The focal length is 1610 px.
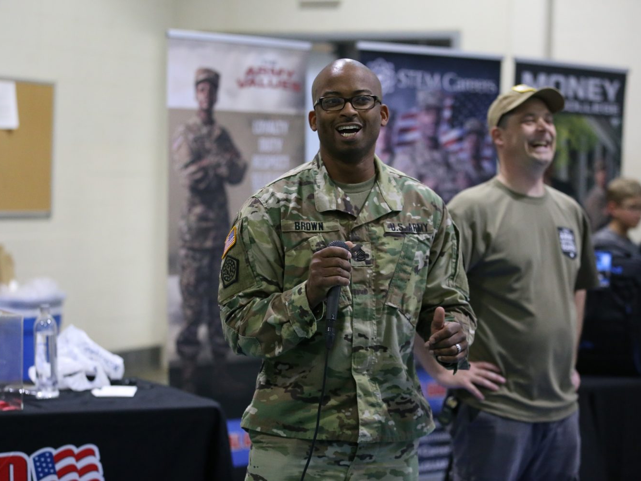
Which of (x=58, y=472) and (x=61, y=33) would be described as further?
(x=61, y=33)

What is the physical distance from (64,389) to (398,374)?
202 cm

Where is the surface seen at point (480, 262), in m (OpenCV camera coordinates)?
(0.47, 0.07, 4.75)

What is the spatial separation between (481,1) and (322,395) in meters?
8.22

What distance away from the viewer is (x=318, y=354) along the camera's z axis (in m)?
3.13

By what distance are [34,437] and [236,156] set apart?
4.06 m

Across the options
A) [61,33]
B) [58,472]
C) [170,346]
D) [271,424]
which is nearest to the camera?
[271,424]

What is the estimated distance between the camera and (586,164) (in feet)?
29.3

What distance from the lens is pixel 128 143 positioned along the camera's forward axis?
1130cm

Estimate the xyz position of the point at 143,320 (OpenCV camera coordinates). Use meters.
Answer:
(-1.29, 0.58, 11.72)

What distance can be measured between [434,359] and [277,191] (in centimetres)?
156

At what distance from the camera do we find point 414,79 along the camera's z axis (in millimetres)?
7870

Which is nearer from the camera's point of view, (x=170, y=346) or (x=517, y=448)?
(x=517, y=448)

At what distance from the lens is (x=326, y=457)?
3096 mm

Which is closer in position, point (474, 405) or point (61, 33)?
point (474, 405)

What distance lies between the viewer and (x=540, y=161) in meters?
4.83

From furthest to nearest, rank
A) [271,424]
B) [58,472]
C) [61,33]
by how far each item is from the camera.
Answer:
[61,33], [58,472], [271,424]

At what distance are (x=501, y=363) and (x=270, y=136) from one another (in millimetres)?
4011

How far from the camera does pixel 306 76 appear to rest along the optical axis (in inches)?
345

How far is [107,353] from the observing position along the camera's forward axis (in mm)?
5205

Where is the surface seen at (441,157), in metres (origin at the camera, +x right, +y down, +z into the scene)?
(0.60, -0.42, 8.03)

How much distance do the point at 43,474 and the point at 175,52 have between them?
3859mm

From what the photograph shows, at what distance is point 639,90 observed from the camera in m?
11.1
